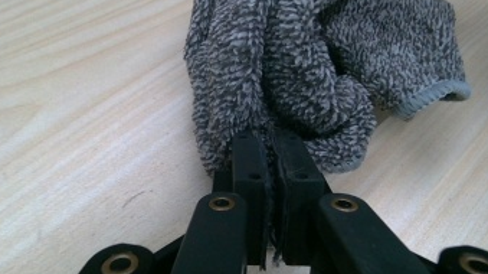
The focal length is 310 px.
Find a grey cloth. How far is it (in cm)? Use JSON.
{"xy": [318, 42], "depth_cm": 9.3}
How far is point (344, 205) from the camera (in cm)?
7.1
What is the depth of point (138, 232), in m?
0.110
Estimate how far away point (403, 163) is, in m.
0.133
